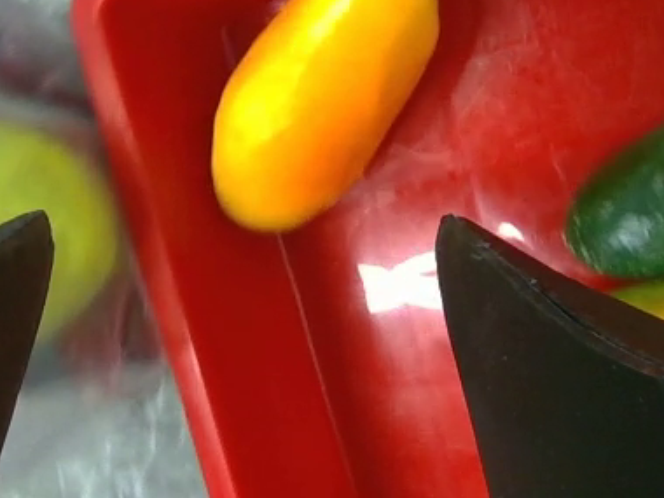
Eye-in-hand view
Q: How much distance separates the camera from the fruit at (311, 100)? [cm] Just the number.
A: 22.1
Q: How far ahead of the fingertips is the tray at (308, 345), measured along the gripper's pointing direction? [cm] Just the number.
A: 4.4
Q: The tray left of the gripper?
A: nope
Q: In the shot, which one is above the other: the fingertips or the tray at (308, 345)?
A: the fingertips
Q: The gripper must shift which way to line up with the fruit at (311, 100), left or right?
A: right
